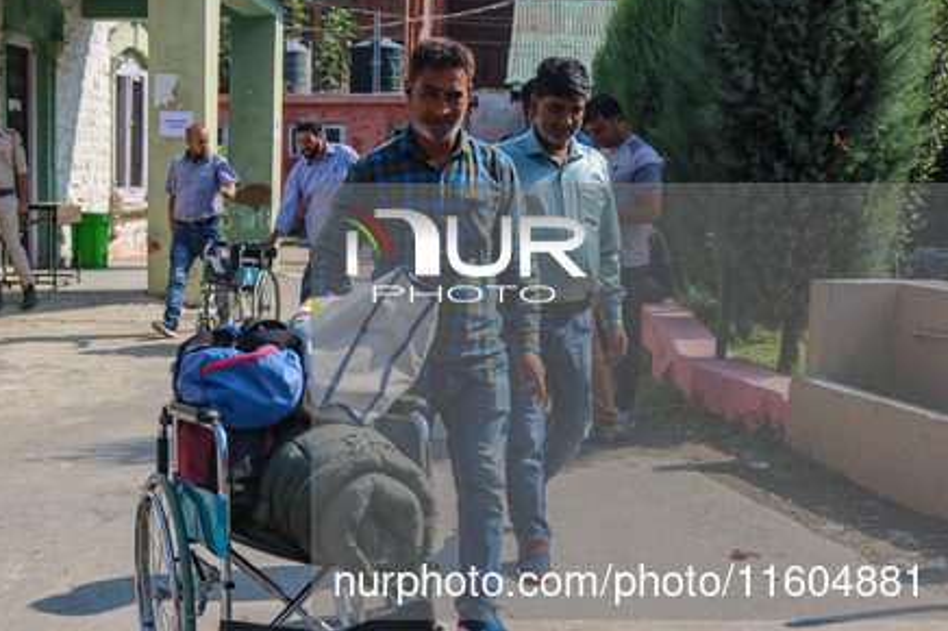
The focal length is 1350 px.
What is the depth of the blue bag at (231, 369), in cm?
375.0
